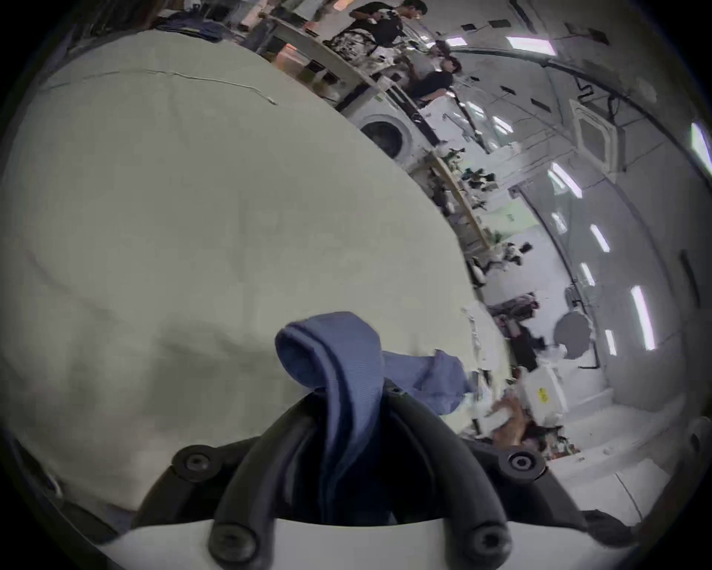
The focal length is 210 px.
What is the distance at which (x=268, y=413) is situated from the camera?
0.627 feet

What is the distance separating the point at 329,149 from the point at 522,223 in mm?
5468

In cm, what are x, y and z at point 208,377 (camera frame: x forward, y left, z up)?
(16.0, 14.3, -9.0)

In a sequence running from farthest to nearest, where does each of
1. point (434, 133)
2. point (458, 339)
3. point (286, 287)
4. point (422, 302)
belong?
point (434, 133) > point (458, 339) > point (422, 302) > point (286, 287)

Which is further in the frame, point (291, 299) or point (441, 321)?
point (441, 321)

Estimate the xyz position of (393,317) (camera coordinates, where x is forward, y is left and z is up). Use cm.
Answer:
(42.8, -7.7, -6.7)

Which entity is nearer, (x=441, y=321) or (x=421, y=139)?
(x=441, y=321)

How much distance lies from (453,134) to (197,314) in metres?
8.712

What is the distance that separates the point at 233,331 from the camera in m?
0.195

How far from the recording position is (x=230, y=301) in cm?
20.3

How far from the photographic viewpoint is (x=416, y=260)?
2.022ft

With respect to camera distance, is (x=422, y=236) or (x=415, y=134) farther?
(x=415, y=134)

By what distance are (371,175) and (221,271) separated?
563 millimetres

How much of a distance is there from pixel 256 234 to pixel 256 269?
5.1 cm

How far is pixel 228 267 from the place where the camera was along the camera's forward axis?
0.212 meters

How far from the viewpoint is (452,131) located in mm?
5784

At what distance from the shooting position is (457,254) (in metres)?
1.160

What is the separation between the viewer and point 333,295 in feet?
1.066

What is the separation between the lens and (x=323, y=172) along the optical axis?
0.416 m

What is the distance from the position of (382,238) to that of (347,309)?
239 mm

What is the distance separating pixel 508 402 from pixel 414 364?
0.703 feet

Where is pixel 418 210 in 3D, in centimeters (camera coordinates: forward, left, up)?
(86.4, -27.2, 33.0)

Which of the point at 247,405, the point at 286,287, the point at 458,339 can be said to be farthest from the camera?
the point at 458,339
